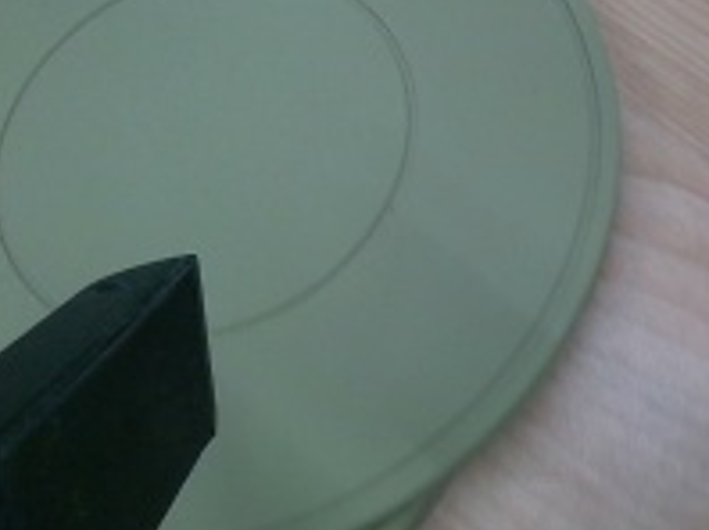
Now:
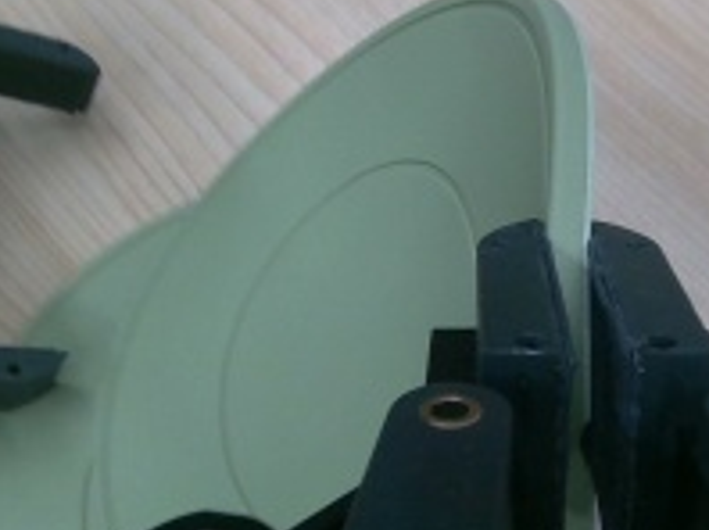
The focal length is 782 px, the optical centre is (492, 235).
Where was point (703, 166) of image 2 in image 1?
out of view
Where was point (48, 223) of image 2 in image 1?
out of view
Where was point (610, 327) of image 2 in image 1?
on the gripper
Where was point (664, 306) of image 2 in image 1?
on the gripper
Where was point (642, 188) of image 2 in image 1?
out of view
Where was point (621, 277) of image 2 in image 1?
on the gripper
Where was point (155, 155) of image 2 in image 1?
out of view
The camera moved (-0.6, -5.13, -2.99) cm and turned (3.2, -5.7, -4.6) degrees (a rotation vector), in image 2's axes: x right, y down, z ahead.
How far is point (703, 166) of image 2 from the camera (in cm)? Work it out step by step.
In image 1: out of view, so can't triangulate
Estimated depth ~ 21.8 cm
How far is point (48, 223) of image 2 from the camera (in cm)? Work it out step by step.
In image 1: out of view, so can't triangulate
Estimated depth ~ 23.8 cm
